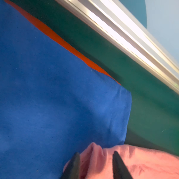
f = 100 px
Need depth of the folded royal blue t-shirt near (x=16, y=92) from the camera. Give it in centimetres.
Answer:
11.8 cm
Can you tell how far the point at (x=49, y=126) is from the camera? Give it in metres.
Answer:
0.133 m
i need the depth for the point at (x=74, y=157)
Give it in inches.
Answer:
3.2 in
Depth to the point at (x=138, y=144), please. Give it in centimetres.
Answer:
25.0 cm
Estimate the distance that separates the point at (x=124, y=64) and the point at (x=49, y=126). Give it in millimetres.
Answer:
204 mm
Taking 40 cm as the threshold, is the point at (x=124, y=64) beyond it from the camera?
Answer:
no
